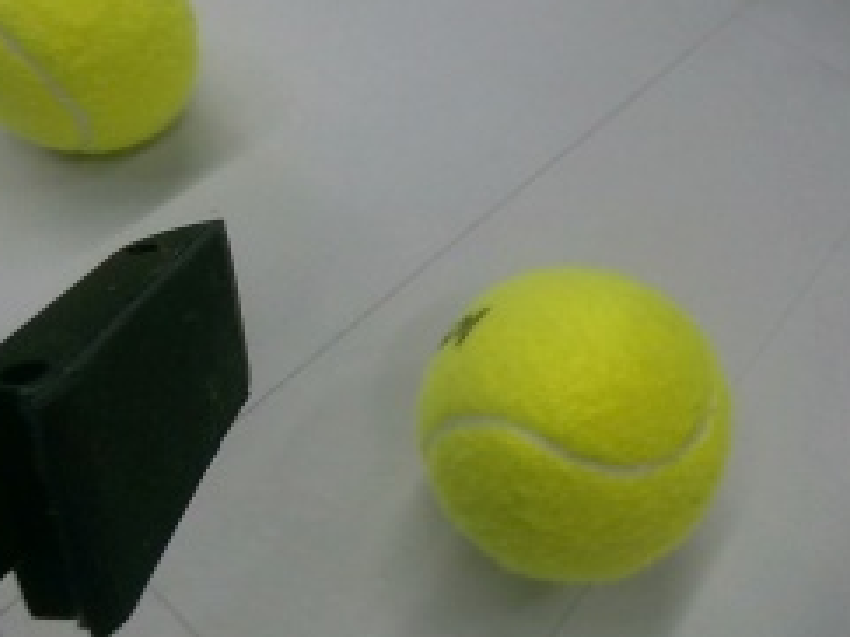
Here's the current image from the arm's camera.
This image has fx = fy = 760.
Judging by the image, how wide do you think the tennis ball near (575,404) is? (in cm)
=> Best guess: 6.2 cm.
